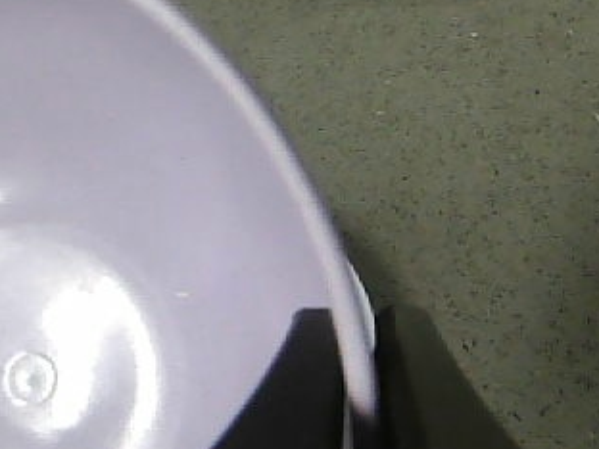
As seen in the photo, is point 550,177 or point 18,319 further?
point 550,177

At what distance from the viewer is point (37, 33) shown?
145 millimetres

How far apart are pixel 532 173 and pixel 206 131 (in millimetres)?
398

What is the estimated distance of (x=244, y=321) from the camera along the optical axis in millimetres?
153

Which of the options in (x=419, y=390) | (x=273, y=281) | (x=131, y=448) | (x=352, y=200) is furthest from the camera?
(x=352, y=200)

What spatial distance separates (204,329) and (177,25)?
0.055 m

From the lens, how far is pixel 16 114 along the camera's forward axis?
15.9 centimetres

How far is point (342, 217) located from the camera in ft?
1.741

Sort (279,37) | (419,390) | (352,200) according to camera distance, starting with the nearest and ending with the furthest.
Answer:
(419,390)
(352,200)
(279,37)

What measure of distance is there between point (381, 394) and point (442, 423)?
0.012 metres

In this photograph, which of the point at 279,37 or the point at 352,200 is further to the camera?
the point at 279,37

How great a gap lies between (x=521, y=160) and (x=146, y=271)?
15.38 inches

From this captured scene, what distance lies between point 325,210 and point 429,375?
2.8 cm

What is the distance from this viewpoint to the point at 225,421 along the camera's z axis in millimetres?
157

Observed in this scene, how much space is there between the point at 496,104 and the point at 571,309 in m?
0.141

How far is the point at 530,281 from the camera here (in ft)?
1.579

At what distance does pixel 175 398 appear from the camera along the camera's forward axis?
16.4 cm

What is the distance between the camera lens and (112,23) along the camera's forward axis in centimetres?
13.9

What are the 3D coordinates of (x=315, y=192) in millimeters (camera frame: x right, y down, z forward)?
(2, -4, 118)

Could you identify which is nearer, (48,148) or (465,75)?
(48,148)

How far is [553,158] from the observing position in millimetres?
518

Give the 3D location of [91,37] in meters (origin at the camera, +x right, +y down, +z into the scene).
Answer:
(-0.031, -0.028, 0.143)

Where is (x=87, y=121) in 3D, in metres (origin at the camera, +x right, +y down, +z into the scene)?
(-0.034, -0.017, 0.156)
